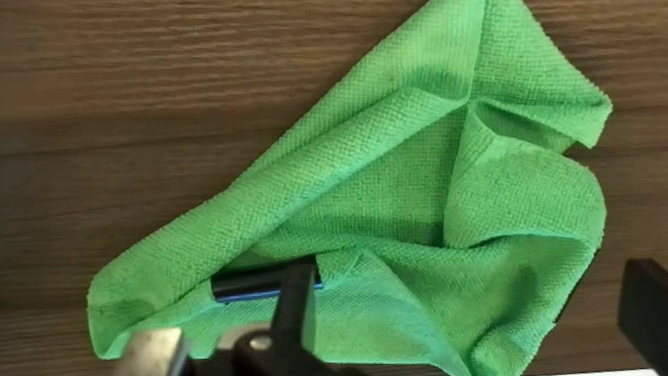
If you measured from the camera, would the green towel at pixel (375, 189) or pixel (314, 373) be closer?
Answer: pixel (314, 373)
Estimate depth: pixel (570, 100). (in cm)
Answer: 24.5 centimeters
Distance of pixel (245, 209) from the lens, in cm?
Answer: 25.2 centimeters
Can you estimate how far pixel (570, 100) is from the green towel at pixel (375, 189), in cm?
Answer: 9.5 centimeters
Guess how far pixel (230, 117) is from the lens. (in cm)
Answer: 25.7 centimeters
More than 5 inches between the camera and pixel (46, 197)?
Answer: yes
